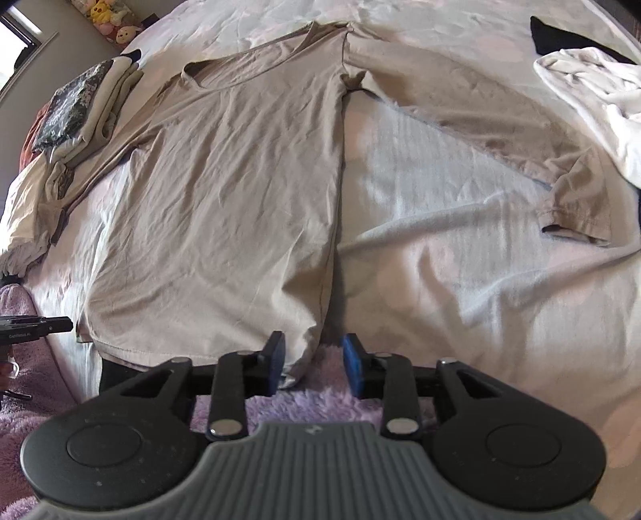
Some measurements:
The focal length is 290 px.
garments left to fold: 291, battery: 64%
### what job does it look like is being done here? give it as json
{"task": "folding clothes on a bed"}

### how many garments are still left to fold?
291 garments

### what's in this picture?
a beige long-sleeved top is spread out on a bed with a pale sheet, with a pile of folded fabric to the left, more clothes at the right edge and a black gripper in front.

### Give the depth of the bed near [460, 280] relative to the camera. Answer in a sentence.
I'd say 22.2 cm.

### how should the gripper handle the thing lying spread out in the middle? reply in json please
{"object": "beige long-sleeved top", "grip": "pinch the fabric lightly at a sleeve cuff or hem corner", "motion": "lift slowly and fold it inward", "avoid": "grabbing the sheet underneath"}

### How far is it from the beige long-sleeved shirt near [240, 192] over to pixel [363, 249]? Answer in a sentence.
It comes to 15.6 cm.

